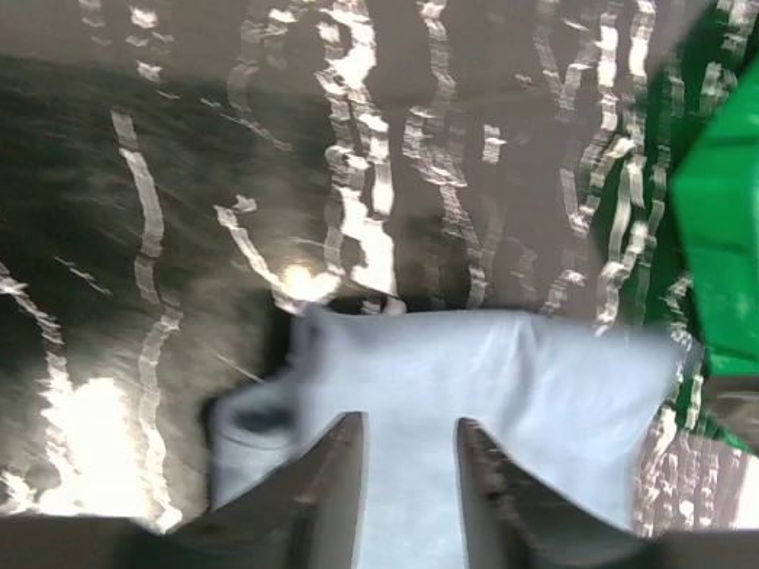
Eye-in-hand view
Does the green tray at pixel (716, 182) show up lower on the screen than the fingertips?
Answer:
No.
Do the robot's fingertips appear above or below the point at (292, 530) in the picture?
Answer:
Above.
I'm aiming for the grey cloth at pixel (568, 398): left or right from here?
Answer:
Right.
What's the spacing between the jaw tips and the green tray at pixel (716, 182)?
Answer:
31.4 cm.
